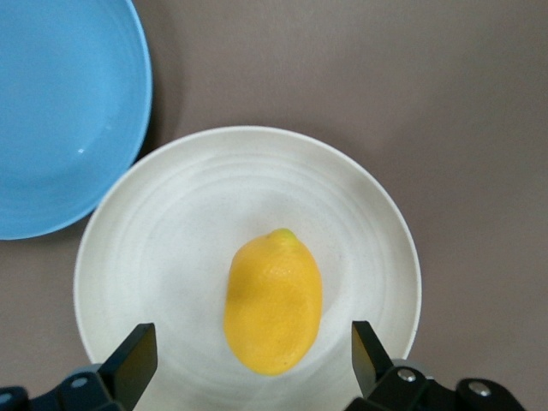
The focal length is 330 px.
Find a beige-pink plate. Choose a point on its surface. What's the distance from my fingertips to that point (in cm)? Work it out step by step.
Where the fingertips would meet: at (254, 327), depth ~ 16.4 cm
Beige-pink plate: at (172, 223), depth ~ 23.3 cm
Ahead = object depth - fingertip depth = 23.3 - 16.4 = 6.9 cm
Right of the fingertips ~ -6.2 cm
Down from the fingertips ~ -4.8 cm
Total distance = sqrt(ahead**2 + right**2 + down**2) = sqrt(6.9**2 + (-6.2)**2 + (-4.8)**2) = 10.4 cm
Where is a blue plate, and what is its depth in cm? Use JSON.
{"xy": [60, 112], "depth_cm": 22.4}
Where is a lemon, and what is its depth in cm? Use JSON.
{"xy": [272, 301], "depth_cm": 19.2}
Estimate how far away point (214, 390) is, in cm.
24.9
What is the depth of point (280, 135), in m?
0.21
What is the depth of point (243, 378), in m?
0.25
